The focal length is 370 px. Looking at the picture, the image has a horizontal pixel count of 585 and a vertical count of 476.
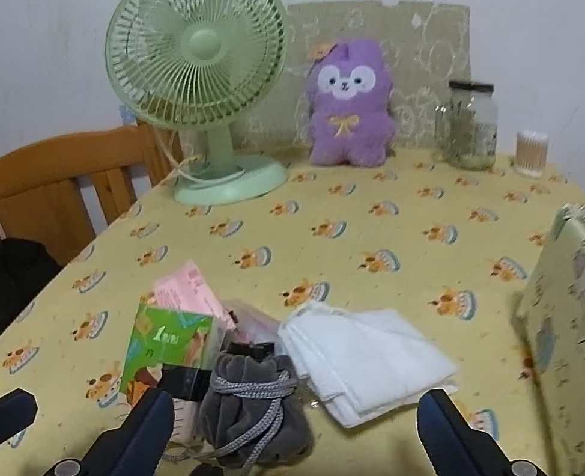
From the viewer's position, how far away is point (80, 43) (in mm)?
622

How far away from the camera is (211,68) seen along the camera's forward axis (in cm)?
37.4

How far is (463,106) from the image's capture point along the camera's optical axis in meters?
0.492

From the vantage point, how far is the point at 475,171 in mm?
522

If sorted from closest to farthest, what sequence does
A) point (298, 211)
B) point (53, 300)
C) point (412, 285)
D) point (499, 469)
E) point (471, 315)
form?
point (499, 469) < point (471, 315) < point (412, 285) < point (53, 300) < point (298, 211)

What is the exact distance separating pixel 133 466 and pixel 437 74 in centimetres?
67.5

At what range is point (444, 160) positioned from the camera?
577 millimetres

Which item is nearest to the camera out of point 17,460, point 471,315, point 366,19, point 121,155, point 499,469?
point 499,469

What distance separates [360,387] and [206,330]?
84mm

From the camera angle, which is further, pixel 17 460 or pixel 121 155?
pixel 121 155

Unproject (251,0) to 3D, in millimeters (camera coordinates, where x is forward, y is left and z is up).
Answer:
(364, 47, 277)

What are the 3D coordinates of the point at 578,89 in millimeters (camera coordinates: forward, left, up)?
(508, -532, 309)

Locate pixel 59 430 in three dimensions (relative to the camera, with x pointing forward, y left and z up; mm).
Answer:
(185, 156, -120)

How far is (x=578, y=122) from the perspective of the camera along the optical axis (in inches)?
21.08

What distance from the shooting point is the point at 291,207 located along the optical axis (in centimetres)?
44.6

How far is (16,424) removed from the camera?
0.387ft

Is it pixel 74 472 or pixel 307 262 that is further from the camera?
pixel 307 262

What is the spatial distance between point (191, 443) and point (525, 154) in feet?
1.940

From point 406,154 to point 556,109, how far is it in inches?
12.75

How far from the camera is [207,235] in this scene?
1.323ft

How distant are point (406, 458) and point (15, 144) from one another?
105.9 cm

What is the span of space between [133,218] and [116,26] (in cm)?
26.5

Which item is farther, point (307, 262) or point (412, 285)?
point (307, 262)
